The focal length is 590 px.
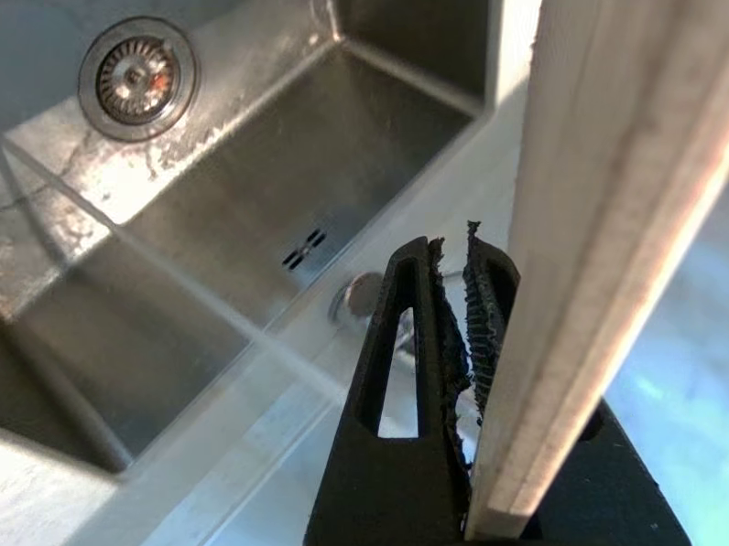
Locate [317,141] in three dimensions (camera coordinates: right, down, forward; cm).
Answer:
(-5.1, -14.2, 64.3)

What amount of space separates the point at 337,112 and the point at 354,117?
2.1cm

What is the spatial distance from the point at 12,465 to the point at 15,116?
27.2 centimetres

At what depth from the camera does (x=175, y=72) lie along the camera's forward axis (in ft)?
1.866

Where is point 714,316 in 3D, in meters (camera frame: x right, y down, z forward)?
(0.373, 0.047, 0.606)

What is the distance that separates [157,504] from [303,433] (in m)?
0.144

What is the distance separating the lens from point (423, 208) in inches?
24.10

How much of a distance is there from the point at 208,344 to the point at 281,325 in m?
0.069

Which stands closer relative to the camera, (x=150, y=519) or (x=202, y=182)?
(x=150, y=519)

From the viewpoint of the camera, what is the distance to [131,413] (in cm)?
52.3

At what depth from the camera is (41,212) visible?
1.783ft

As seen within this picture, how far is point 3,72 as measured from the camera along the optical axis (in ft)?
1.488

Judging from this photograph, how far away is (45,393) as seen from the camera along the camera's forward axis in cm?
51.0

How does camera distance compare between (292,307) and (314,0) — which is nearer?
(292,307)

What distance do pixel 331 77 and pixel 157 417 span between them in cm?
41.3

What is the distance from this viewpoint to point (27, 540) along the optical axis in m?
0.420

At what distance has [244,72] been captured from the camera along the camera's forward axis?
0.628 m

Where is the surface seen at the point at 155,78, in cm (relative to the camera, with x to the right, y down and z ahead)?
(-19.2, -18.0, 55.5)

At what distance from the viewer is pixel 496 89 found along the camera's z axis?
61.3 cm

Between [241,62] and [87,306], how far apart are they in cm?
28.8

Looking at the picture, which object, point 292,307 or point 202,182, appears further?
point 202,182
